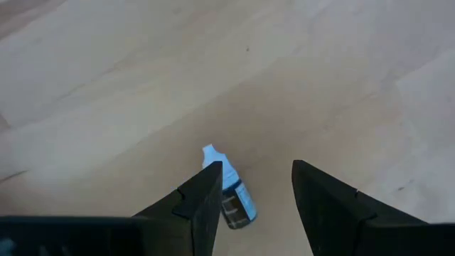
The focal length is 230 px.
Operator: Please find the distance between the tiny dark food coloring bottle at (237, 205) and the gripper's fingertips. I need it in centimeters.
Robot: Looks like 2.9 centimeters.
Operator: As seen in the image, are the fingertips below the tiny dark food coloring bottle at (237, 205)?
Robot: No.
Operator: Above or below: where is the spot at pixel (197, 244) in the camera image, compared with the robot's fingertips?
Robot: In the camera image, the spot at pixel (197, 244) is below the robot's fingertips.
